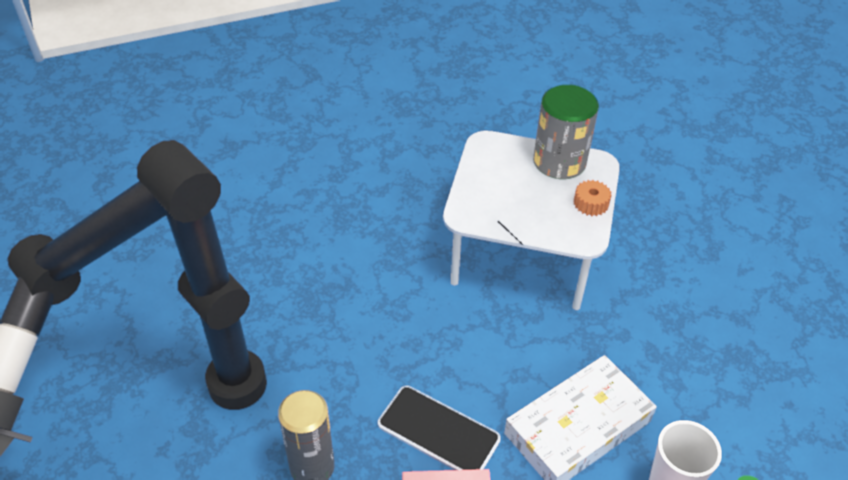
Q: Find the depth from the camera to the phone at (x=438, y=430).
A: Roughly 1076 millimetres from the viewpoint.
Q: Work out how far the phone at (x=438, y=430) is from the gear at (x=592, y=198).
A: My estimate is 356 millimetres.
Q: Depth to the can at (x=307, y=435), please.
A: Estimated at 941 millimetres.
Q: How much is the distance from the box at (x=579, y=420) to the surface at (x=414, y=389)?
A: Estimated: 208 millimetres.
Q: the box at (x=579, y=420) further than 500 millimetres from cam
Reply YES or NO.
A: YES
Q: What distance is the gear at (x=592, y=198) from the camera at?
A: 1142 millimetres.
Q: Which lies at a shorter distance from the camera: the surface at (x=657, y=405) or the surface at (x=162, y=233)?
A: The surface at (x=657, y=405) is closer to the camera.
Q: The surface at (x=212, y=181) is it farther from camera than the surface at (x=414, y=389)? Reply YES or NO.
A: NO
